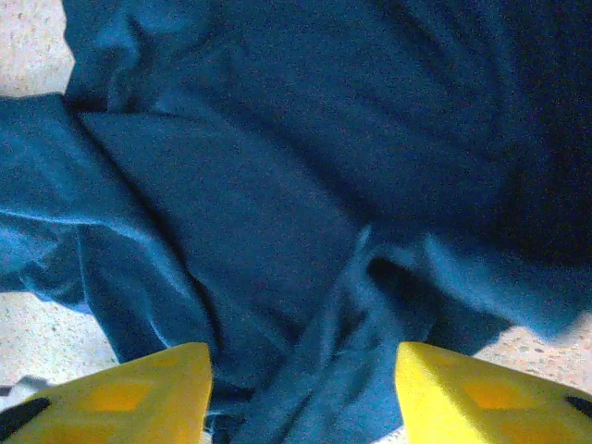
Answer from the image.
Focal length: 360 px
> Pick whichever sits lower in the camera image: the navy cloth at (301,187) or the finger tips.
The finger tips
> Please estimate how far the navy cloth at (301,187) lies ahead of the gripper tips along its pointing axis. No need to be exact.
Roughly 5 inches
